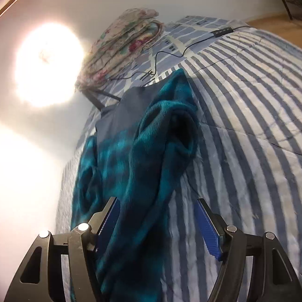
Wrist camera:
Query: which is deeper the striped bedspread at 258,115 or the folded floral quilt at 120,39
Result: folded floral quilt
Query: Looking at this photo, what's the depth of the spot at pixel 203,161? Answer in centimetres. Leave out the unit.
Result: 18.4
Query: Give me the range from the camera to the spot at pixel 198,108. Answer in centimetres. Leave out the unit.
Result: 23.1
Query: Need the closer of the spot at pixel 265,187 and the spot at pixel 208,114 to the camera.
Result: spot at pixel 265,187
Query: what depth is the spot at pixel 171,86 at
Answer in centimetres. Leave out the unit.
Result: 25.0
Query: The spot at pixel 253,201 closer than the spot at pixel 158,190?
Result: yes
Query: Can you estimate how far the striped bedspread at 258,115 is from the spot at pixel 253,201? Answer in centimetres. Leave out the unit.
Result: 11.1
